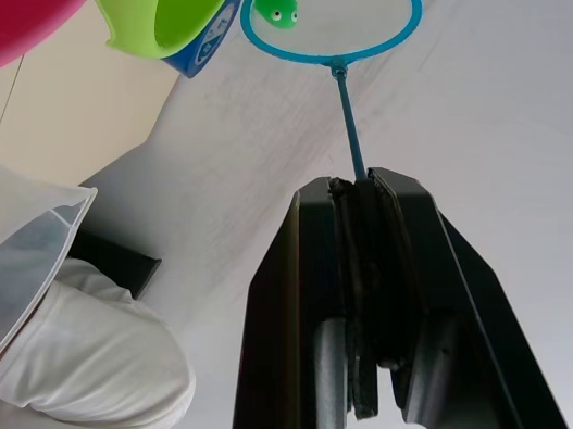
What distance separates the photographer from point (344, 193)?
0.268 ft

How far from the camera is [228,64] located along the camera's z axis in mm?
709

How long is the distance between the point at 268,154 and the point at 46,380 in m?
0.524

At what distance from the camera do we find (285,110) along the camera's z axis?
0.734 meters

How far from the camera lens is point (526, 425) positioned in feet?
0.183

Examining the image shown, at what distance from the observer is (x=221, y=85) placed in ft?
2.396

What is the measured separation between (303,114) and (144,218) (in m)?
0.410

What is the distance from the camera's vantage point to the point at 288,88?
2.341 ft

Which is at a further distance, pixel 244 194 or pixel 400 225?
pixel 244 194

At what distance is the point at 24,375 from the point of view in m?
0.702

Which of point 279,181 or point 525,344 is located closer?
point 525,344

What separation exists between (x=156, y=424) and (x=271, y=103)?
0.601 m

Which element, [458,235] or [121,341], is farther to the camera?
[121,341]

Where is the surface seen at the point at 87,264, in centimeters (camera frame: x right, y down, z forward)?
(-38.3, 9.6, 84.2)

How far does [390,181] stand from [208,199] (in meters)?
0.799

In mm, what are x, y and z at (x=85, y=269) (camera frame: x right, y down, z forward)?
(-383, 105, 832)

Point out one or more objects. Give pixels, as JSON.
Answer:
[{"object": "net", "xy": [329, 7]}]

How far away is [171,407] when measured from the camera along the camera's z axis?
793 mm
